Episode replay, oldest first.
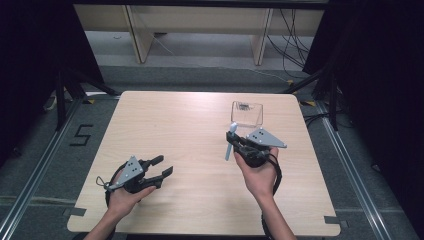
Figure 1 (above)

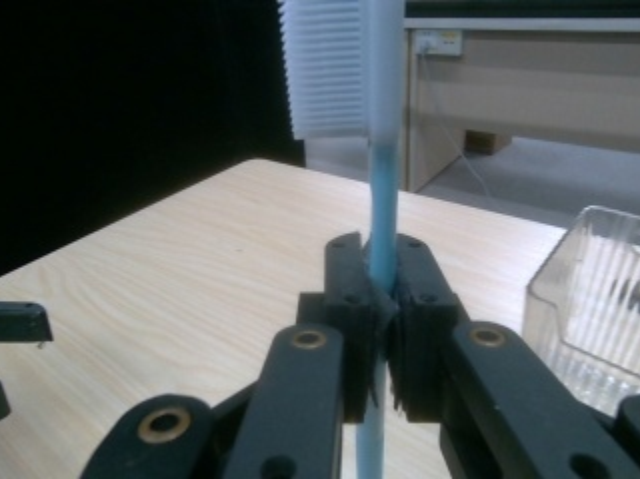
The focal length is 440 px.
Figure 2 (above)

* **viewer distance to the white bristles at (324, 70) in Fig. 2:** 78 millimetres
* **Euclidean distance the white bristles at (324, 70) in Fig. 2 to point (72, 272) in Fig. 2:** 465 millimetres
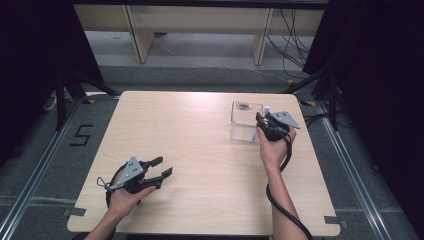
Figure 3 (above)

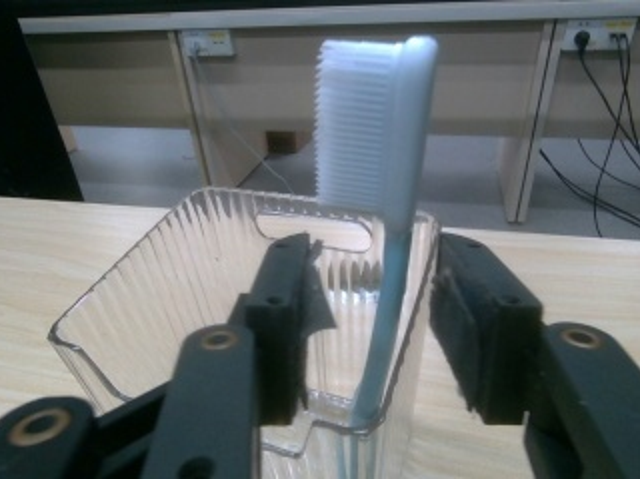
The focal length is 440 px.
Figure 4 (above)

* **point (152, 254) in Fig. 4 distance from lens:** 174 millimetres
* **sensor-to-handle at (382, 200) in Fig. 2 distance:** 83 millimetres
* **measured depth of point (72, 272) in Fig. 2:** 460 millimetres
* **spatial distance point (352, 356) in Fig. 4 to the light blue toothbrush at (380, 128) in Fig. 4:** 169 millimetres
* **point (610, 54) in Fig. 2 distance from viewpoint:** 1261 millimetres
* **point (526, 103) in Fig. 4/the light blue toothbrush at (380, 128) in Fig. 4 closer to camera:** The light blue toothbrush at (380, 128) in Fig. 4
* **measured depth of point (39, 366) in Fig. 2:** 348 millimetres
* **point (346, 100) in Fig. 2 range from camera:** 80 millimetres
